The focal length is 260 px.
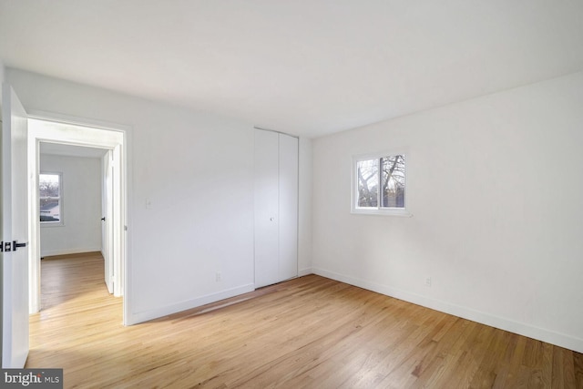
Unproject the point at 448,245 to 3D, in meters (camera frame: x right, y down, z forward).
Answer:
(1.90, 0.62, 3.09)

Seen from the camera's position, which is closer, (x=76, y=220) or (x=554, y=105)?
(x=554, y=105)

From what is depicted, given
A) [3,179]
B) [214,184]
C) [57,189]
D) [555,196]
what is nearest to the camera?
[3,179]

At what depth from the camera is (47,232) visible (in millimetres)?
6270

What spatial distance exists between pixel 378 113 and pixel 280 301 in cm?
286

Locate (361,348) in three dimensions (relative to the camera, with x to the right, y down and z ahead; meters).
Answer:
(0.64, 1.42, 2.35)

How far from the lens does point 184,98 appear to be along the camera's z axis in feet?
9.61

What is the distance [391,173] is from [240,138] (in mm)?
2275

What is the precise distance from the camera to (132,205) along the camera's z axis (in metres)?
2.85

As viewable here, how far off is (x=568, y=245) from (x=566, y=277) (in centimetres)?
30

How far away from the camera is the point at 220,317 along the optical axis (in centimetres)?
298

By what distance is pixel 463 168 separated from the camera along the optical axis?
118 inches

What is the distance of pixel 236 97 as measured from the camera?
9.46 feet

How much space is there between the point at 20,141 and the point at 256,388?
2612 millimetres

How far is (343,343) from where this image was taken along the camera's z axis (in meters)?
2.43

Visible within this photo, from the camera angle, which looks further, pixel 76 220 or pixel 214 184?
pixel 76 220

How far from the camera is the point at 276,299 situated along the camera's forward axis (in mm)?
3535

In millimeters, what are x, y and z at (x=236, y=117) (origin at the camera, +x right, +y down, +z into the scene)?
(-785, -1090, 3635)

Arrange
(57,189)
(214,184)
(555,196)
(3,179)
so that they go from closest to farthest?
(3,179), (555,196), (214,184), (57,189)

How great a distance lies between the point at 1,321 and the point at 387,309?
3.54 metres

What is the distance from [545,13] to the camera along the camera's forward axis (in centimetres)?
160

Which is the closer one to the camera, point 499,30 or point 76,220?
point 499,30

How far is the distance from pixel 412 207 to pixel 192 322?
3.06m
